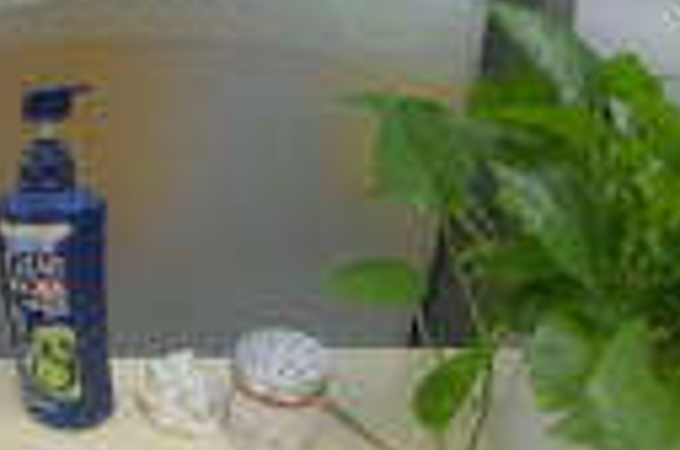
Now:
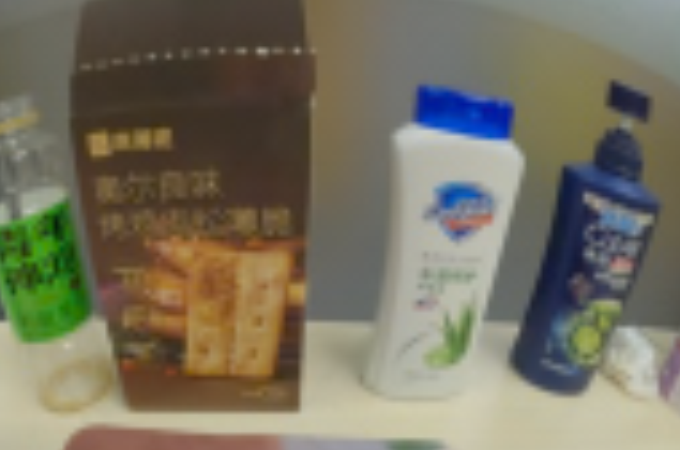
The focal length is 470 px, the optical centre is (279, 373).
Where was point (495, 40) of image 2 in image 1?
[63, 69]
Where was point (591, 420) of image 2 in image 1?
out of view
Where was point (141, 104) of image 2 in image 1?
out of view
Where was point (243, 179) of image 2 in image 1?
out of view
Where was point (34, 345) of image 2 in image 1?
out of view
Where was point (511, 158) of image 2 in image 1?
out of view
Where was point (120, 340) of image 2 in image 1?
out of view
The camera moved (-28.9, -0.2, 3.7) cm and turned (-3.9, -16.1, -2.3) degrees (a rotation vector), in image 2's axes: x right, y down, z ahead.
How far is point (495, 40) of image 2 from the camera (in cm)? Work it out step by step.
Same point in image 1: (63, 69)
Lens distortion: too large to triangulate
Estimated depth ≈ 31.2 cm
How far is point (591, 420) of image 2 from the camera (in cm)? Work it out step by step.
Same point in image 1: out of view, so can't triangulate
Estimated depth ≈ 29.9 cm
